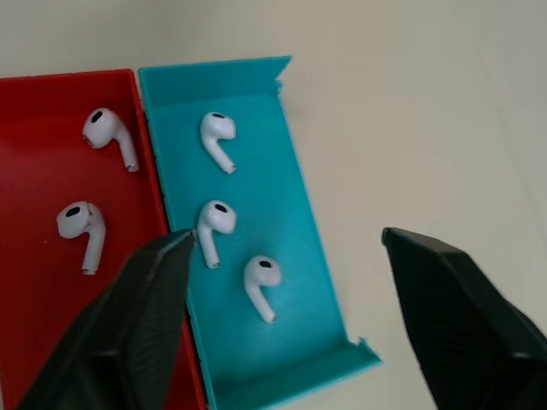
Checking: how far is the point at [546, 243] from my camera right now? ~27.0 cm
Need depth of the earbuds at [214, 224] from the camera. ~19.0 cm
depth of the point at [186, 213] ~19.8 cm
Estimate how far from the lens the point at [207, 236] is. ~19.3 cm
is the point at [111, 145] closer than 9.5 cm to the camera No
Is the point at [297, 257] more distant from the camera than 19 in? No
